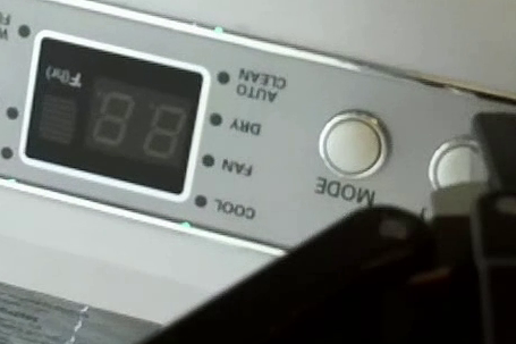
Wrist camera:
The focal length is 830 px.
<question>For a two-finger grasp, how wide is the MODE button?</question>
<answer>1.5 centimetres</answer>
